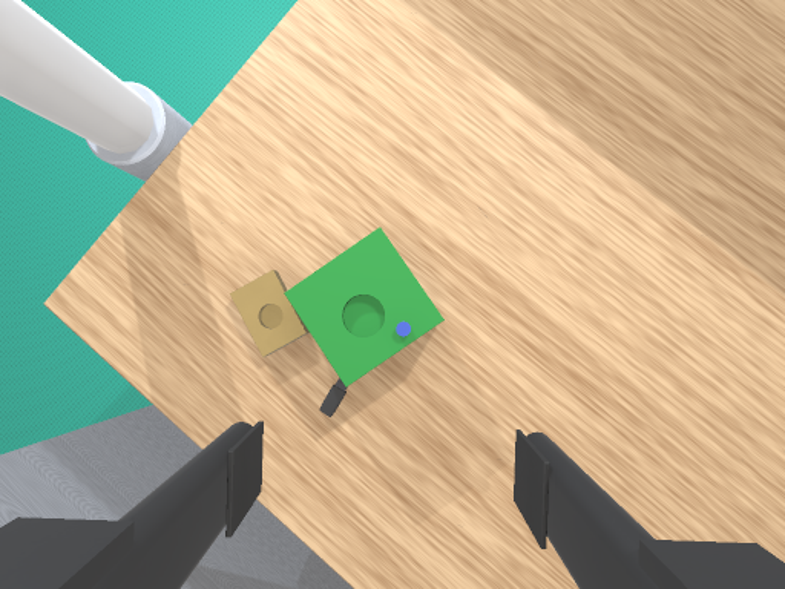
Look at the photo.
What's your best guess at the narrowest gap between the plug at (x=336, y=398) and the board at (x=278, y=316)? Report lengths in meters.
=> 0.055 metres.
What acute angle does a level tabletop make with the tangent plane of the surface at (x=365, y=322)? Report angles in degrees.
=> 0°.
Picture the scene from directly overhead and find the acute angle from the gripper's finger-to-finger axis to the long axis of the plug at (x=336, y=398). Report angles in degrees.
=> 61°.
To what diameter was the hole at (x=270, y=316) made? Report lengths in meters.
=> 0.026 metres.
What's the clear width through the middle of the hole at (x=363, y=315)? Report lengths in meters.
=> 0.039 metres.
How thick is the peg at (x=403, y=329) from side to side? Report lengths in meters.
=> 0.013 metres.
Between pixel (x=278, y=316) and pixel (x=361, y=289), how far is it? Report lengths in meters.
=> 0.109 metres.
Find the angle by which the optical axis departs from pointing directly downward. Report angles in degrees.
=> 5°.
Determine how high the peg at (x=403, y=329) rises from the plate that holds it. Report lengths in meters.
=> 0.006 metres.
